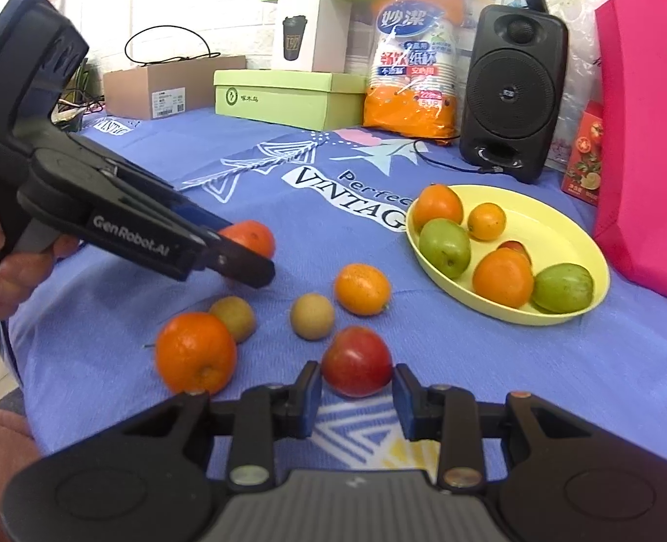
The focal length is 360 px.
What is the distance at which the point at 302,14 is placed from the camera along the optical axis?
0.501 meters

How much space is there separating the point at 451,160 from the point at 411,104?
114mm

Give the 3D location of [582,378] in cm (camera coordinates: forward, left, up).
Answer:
(17.8, -15.3, -6.6)

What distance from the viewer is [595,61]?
0.363 metres

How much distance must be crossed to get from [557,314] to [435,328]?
0.097 meters

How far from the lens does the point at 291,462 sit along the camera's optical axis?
13.7 cm

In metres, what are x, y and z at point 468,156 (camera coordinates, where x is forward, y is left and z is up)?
(0.453, -0.182, 0.158)

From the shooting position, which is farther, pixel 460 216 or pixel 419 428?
pixel 460 216

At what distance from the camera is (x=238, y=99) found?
599mm

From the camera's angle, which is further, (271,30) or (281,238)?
(271,30)

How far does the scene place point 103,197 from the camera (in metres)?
0.111

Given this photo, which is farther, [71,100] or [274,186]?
[71,100]

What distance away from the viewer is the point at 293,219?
1.039ft

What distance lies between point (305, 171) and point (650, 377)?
37.4cm

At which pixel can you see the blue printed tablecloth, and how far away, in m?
[595,385], 0.173 m

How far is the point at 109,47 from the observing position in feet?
3.506

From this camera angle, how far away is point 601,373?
0.180 m

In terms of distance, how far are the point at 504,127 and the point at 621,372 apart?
0.333 meters
